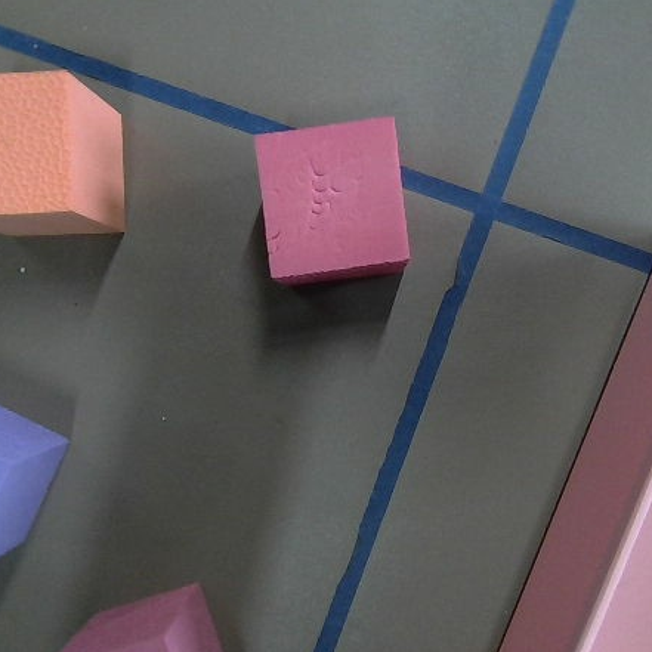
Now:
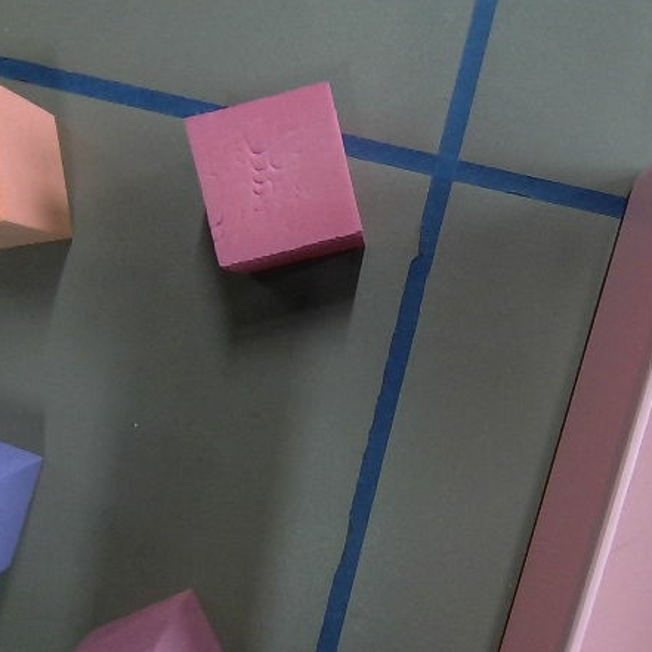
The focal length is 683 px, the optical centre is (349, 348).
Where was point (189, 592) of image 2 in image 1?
[197, 585]
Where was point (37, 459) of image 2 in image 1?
[64, 441]
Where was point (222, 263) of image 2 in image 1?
[274, 275]
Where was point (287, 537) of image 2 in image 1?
[297, 542]
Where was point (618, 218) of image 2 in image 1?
[646, 273]
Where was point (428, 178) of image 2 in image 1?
[470, 214]
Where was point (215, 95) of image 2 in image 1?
[277, 114]
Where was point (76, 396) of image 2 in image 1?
[109, 385]
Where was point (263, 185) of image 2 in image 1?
[322, 206]
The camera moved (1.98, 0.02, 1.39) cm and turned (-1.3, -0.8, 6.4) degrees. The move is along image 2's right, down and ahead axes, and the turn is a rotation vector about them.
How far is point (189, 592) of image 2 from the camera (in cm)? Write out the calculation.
In image 1: (197, 585)
Lens distortion: small
Without the rotation = (197, 585) rotated by (1.3, 0.8, -6.4) degrees = (234, 582)
Disparity in x = 234 − 189 = 45 px
Pixels from centre = 234 − 349 = -115 px
Depth = (focal length × move right − pixels from centre × move ahead) ÷ disparity = (683 × 1.98 − (-115) × 1.39) ÷ 45 = (1352.34 − (-159.85)) ÷ 45 = 1512.19 ÷ 45 = 33.6 cm
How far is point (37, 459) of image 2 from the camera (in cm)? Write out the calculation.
In image 1: (64, 441)
Lens distortion: small
Without the rotation = (64, 441) rotated by (1.3, 0.8, -6.4) degrees = (87, 455)
Disparity in x = 87 − 37 = 50 px
Pixels from centre = 87 − 349 = -262 px
Depth = (focal length × move right − pixels from centre × move ahead) ÷ disparity = (683 × 1.98 − (-262) × 1.39) ÷ 50 = (1352.34 − (-364.18)) ÷ 50 = 1716.52 ÷ 50 = 34.3 cm
